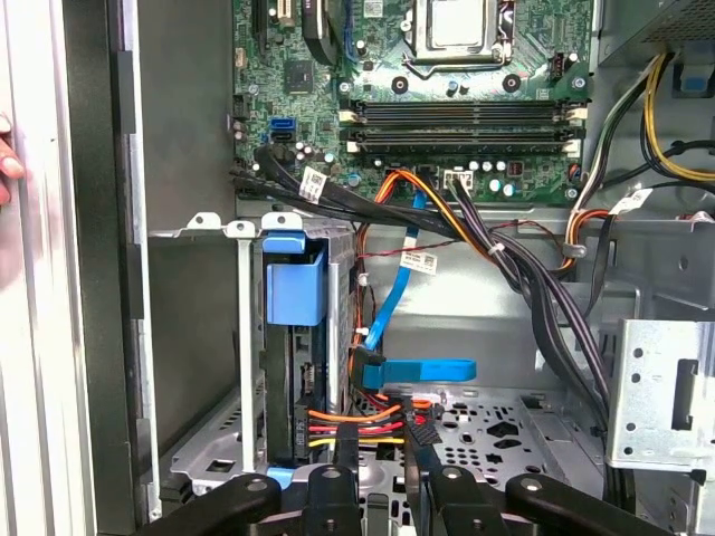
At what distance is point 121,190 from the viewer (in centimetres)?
17.9

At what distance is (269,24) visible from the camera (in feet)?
1.026

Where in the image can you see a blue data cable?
(387, 306)

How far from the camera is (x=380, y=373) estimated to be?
0.504 feet

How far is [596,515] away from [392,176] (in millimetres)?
224

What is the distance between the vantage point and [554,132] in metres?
0.293

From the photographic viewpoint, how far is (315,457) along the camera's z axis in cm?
19.7

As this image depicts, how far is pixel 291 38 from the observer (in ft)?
1.029

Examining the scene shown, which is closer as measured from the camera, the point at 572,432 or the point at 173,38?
the point at 173,38

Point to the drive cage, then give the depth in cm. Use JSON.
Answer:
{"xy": [213, 441], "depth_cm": 23.9}

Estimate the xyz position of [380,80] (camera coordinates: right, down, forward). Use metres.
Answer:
(0.017, -0.136, 0.310)

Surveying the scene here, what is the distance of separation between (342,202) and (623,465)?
0.183 metres

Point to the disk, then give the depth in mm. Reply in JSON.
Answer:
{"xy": [292, 375], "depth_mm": 201}

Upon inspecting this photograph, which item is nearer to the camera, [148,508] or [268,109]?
[148,508]

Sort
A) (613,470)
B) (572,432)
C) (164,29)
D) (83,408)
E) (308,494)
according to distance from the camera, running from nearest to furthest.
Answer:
1. (308,494)
2. (613,470)
3. (164,29)
4. (572,432)
5. (83,408)

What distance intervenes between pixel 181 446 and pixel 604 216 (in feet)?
0.932

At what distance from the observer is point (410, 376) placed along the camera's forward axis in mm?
162

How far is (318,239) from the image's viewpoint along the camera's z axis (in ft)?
0.653

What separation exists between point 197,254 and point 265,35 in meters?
0.165

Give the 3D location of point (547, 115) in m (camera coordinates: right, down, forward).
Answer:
(0.128, -0.105, 0.291)
